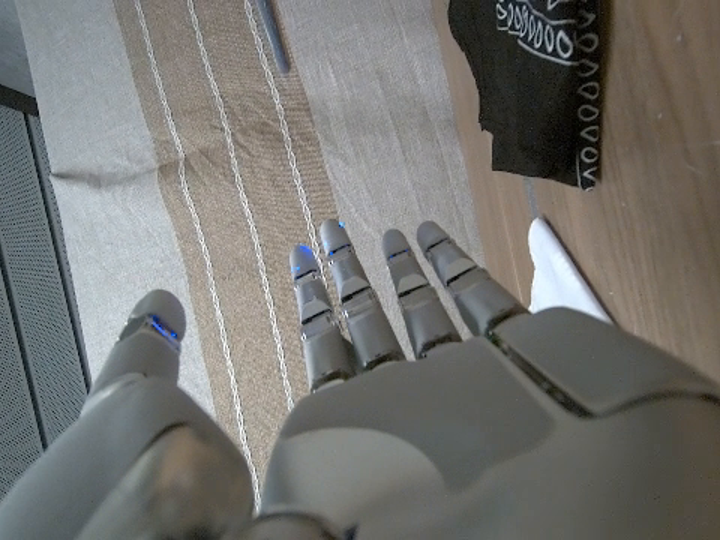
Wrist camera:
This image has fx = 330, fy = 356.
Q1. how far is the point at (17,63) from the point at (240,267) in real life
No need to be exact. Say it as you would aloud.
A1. one hundred thirty-five centimetres

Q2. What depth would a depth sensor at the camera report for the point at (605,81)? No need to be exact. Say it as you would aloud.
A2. seventeen centimetres

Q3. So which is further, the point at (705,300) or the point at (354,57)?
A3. the point at (354,57)

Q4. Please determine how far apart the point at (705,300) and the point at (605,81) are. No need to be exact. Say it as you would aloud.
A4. ten centimetres

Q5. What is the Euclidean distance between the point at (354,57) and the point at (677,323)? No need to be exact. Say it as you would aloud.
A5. fifty-seven centimetres

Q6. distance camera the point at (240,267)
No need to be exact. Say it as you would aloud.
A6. fifty-eight centimetres

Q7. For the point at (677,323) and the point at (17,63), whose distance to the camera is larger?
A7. the point at (17,63)

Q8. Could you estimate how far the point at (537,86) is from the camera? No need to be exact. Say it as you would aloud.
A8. eighteen centimetres

